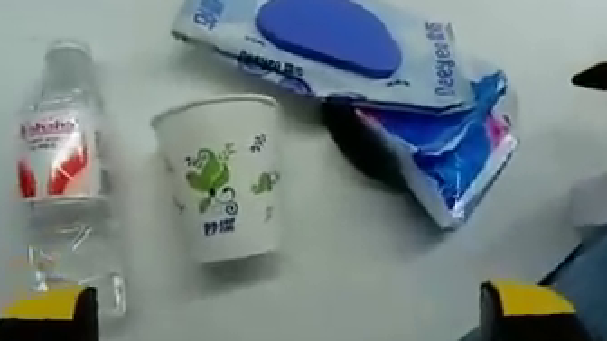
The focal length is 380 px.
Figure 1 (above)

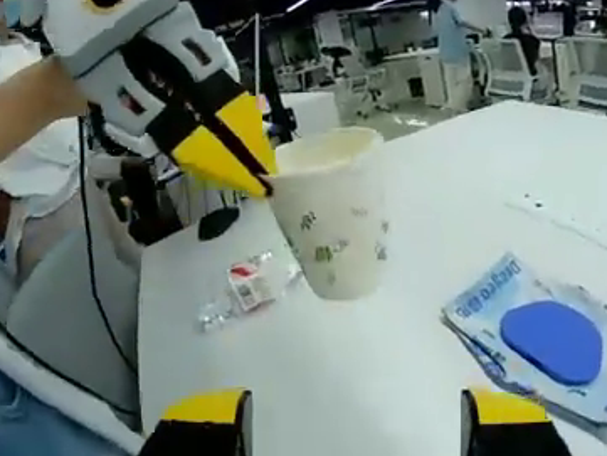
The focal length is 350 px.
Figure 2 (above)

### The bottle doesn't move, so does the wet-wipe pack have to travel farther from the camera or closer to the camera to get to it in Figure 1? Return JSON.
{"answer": "closer"}

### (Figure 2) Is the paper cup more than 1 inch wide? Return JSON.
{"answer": true}

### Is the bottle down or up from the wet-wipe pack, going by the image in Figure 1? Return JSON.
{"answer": "down"}

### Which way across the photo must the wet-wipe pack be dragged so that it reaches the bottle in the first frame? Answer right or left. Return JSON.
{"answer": "left"}

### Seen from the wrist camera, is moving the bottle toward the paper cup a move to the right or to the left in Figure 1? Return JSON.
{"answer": "right"}

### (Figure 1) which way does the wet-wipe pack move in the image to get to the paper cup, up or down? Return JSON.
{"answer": "down"}

